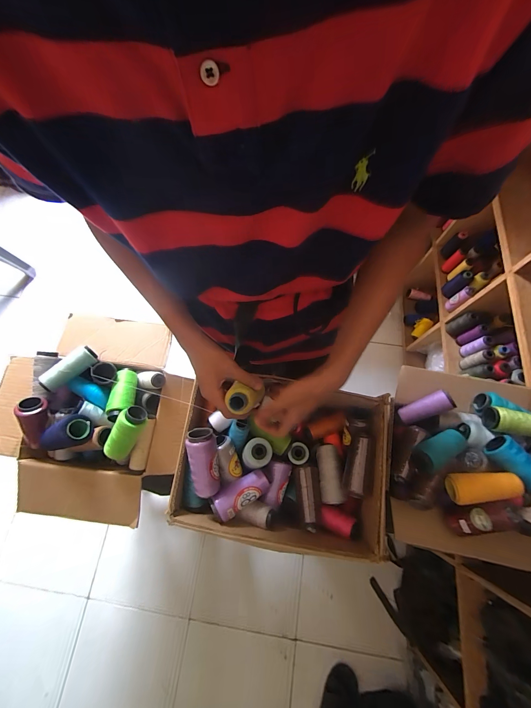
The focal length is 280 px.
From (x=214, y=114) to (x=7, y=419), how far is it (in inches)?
29.78

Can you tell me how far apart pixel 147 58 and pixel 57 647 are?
1.671 metres

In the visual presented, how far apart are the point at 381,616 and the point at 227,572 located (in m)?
0.579

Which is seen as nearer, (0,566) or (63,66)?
(63,66)

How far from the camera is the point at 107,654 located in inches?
41.22

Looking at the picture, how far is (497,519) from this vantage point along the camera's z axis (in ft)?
1.565

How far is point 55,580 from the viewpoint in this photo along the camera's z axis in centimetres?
106.8

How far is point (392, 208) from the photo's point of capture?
22.9cm

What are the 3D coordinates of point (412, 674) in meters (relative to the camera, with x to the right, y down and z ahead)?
(0.493, 1.071, 0.948)

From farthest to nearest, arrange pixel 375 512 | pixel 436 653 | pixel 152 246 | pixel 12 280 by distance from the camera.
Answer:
1. pixel 12 280
2. pixel 436 653
3. pixel 375 512
4. pixel 152 246

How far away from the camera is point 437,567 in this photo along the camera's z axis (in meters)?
0.992

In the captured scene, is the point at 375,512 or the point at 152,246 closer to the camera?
the point at 152,246

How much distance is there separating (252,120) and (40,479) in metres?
0.755

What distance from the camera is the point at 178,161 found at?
0.210 meters

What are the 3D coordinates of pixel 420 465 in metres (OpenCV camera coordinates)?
(0.286, 0.206, 0.522)

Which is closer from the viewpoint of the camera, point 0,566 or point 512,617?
point 512,617

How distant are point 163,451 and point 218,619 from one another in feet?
2.875

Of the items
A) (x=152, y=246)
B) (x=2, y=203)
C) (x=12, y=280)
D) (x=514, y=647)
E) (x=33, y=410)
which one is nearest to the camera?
(x=152, y=246)

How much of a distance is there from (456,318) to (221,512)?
3.117 ft

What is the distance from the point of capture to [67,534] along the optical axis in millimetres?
1121

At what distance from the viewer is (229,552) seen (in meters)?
1.134

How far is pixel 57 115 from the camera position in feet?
0.616

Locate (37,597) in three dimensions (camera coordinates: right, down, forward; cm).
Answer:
(-87.9, 94.1, 109.5)
